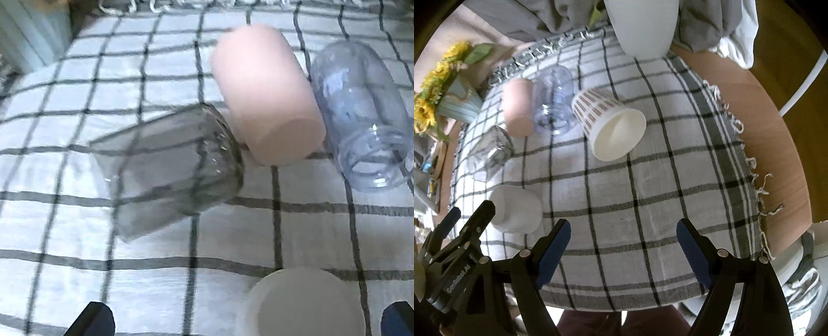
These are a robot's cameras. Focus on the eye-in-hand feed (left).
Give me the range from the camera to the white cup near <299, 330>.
Approximately 0.132 m.
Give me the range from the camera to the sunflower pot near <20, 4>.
Approximately 0.316 m.
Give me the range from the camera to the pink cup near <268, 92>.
Approximately 0.236 m.
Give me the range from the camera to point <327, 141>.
Approximately 0.249 m.
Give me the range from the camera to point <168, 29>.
Approximately 0.415 m.
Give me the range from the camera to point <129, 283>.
Approximately 0.217 m.
